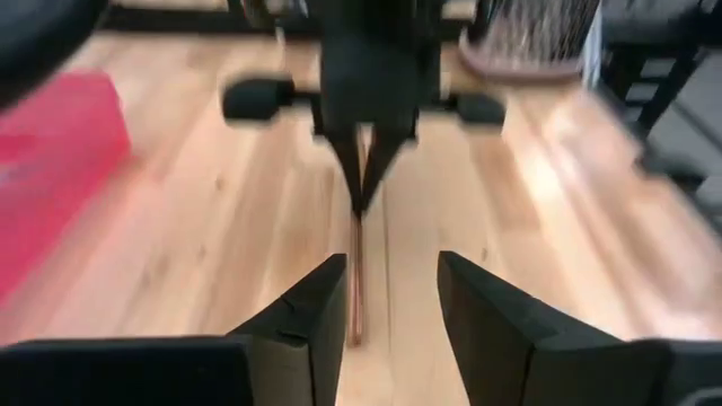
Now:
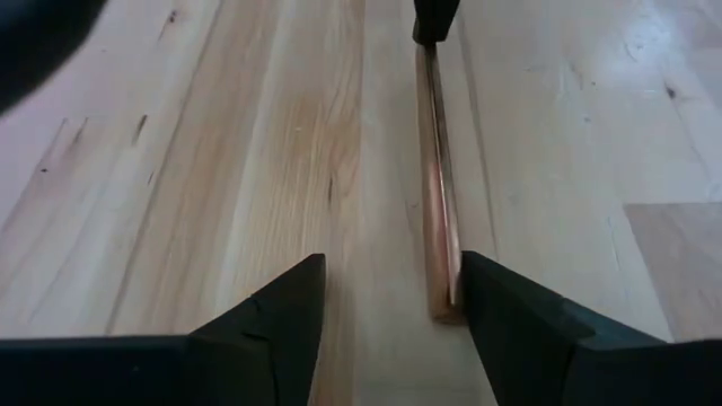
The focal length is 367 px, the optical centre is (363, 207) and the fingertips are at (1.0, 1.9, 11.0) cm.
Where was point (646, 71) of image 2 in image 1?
[475, 238]
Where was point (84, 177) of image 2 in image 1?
[169, 284]
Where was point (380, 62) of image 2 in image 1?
[338, 223]
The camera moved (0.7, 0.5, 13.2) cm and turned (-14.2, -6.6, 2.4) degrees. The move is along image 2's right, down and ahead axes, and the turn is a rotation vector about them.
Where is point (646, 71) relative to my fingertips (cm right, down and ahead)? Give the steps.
Same point in image 1: (475, 238)
Lens distortion: small
With the camera's turn undone = (475, 238) rotated by (14.2, 6.6, -2.4) degrees = (524, 140)
Disparity in x = 524 - 646 = -122 px
Pixels from centre = 524 - 363 = 161 px
Depth = (focal length * move right - pixels from centre * move ahead) / disparity = (367 * 0.7 - 161 * 13.2) / (-122) = (256.9 - 2125.2) / (-122) = -1868.3 / (-122) = 15.3 cm
Right of the camera: about 12.0 cm
Down from the camera: about -5.7 cm
Offset = (right, down, depth) - fingertips = (12.0, -5.7, 15.3) - (1.0, 1.9, 11.0) = (11.0, -7.6, 4.3) cm
Would closing now pinch that exact spot? no
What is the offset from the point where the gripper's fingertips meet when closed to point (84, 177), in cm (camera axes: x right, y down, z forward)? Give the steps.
Same point in image 1: (169, 284)
Lens distortion: small
With the camera's turn undone = (169, 284) rotated by (14.2, 6.6, -2.4) degrees = (225, 197)
Disparity in x = 225 - 84 = 141 px
Pixels from centre = 225 - 363 = -138 px
Depth = (focal length * move right - pixels from centre * move ahead) / disparity = (367 * 0.7 - (-138) * 13.2) / 141 = (256.9 - (-1821.6)) / 141 = 2078.5 / 141 = 14.7 cm
Right of the camera = (x - centre x) * depth / focal length = (84 - 363) * 14.7 / 367 = -11.2 cm
Down from the camera = (y - centre y) * depth / focal length = (177 - 207) * 14.7 / 367 = -1.2 cm
Offset = (right, down, depth) - fingertips = (-11.2, -1.2, 14.7) - (1.0, 1.9, 11.0) = (-12.2, -3.1, 3.7) cm
Would closing now pinch that exact spot? no
